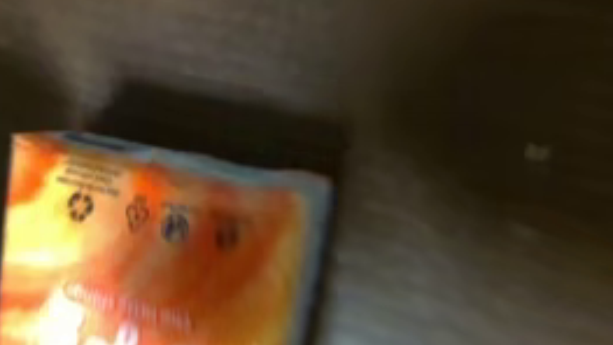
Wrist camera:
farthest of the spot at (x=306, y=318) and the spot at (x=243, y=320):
The spot at (x=306, y=318).
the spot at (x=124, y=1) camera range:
14.3 cm.
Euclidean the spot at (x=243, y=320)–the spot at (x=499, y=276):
4.8 cm.
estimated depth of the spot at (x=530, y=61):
13.2 cm.
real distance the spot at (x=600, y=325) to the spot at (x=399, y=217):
3.6 cm.
